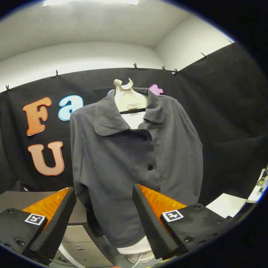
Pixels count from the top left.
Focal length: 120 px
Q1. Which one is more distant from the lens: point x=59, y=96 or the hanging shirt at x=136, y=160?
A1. Point x=59, y=96, it's more distant.

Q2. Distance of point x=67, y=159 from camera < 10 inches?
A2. No.

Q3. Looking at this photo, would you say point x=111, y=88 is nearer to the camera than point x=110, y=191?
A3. No.

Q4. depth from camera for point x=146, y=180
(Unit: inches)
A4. I'd estimate 12.6 inches.

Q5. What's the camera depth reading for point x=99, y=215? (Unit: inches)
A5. Approximately 9.9 inches.

